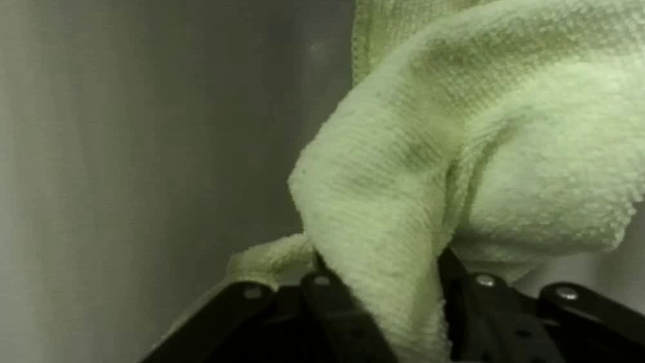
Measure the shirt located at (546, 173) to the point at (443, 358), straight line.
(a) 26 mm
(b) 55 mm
b

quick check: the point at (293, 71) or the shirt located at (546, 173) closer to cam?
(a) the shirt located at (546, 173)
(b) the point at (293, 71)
a

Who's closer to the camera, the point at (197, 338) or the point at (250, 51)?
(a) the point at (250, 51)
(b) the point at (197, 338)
b

